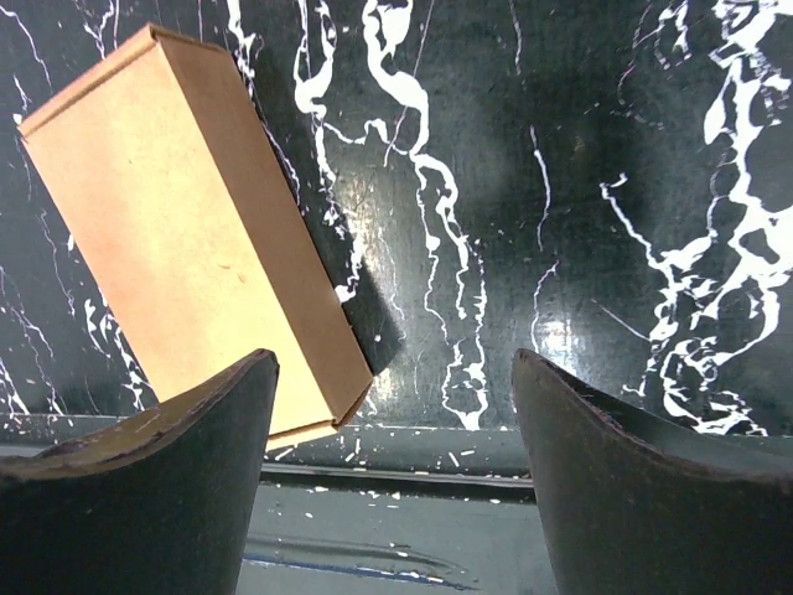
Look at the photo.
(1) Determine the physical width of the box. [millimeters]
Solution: 102 mm
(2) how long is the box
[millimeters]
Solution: 182 mm
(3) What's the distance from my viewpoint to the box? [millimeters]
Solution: 205 mm
